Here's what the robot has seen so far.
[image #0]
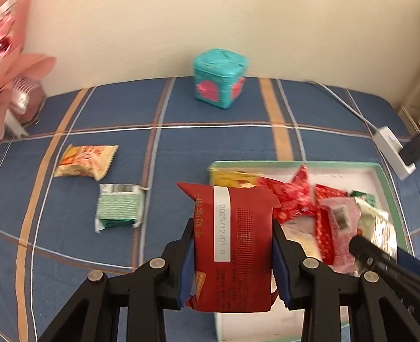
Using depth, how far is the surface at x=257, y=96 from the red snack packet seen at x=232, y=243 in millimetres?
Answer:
Roughly 355 mm.
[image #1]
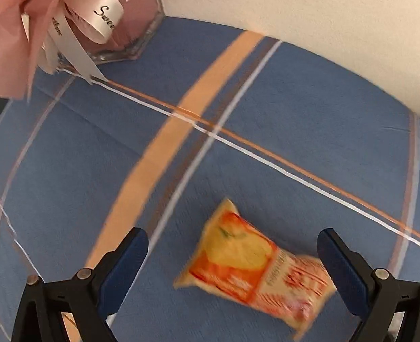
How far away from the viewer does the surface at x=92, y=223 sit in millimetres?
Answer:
159 mm.
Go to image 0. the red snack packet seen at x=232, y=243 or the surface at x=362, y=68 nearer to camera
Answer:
It looks like the red snack packet seen at x=232, y=243 is nearer.
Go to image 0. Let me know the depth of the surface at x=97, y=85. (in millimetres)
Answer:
About 423 mm.
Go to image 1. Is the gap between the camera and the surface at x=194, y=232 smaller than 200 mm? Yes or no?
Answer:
Yes.
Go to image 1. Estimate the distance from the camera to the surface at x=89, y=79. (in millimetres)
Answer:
Looks like 191 mm.
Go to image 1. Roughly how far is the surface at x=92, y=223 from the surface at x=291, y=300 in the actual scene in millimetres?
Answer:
Best guess: 165 mm.
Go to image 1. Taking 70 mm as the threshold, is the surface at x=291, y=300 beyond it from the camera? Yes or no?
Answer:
Yes.
